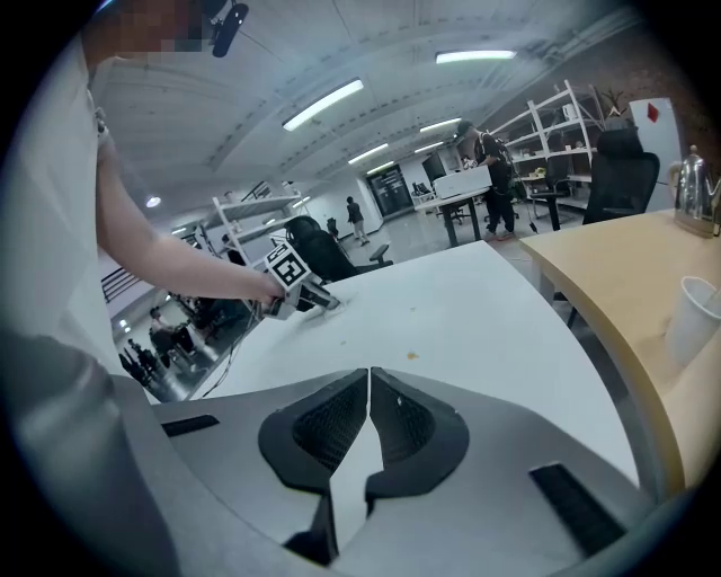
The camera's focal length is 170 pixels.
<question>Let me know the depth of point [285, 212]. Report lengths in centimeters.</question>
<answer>331.1</answer>
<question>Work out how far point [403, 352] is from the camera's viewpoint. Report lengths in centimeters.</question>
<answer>23.1</answer>
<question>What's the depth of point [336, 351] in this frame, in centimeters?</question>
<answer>29.2</answer>
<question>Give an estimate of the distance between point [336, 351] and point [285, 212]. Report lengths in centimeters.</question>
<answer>390.0</answer>
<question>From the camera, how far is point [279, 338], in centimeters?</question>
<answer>42.0</answer>
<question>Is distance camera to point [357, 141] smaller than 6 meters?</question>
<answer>Yep</answer>
